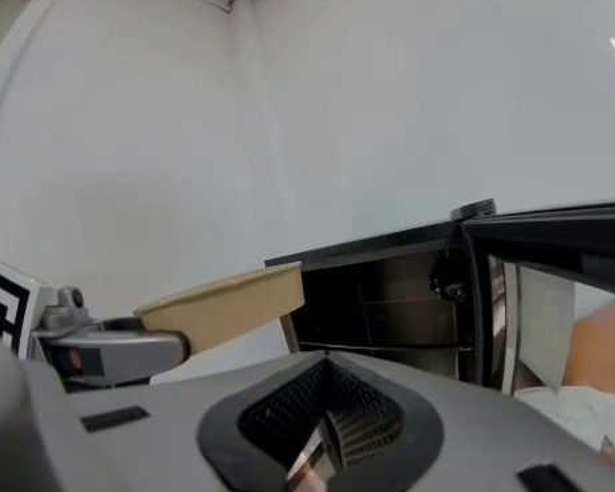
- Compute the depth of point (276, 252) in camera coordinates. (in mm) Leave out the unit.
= 867
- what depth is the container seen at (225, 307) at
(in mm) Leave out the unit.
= 163
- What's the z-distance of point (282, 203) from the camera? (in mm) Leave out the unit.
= 814
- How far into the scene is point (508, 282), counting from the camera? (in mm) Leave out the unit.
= 135
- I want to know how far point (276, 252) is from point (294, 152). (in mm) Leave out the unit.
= 414
